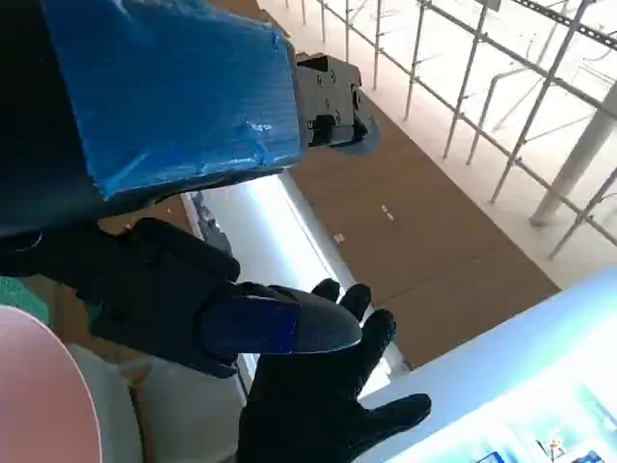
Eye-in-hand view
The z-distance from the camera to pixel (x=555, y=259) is 2.29 metres.
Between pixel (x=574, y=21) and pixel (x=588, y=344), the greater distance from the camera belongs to pixel (x=574, y=21).
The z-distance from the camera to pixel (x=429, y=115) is 3.11 metres.
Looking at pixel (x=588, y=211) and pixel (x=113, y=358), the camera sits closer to pixel (x=113, y=358).
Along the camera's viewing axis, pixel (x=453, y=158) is 2.84 metres out.
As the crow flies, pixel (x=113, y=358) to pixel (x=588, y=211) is 2.65 metres.
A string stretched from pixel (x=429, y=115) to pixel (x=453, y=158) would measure 0.50 metres.
